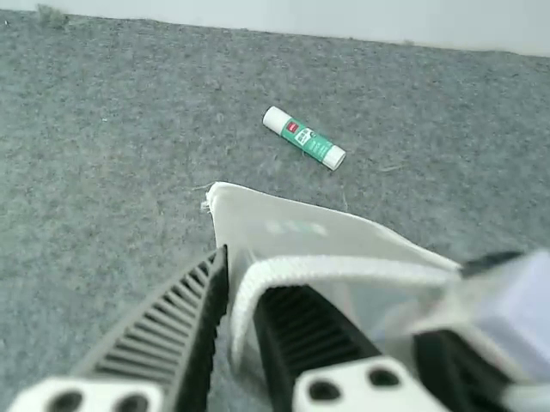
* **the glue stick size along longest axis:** 80 mm.
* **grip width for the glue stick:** 19 mm.
